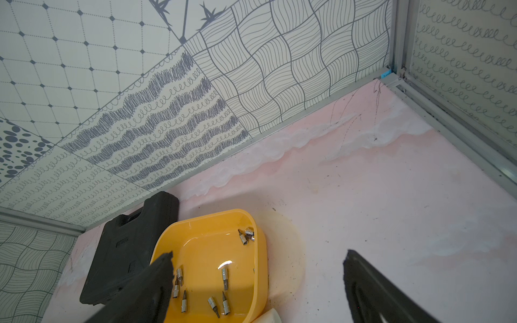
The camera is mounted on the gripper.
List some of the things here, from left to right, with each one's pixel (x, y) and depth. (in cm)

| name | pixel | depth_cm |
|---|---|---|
| black plastic case | [126, 246] | 42.9 |
| yellow plastic tray | [201, 246] | 40.2 |

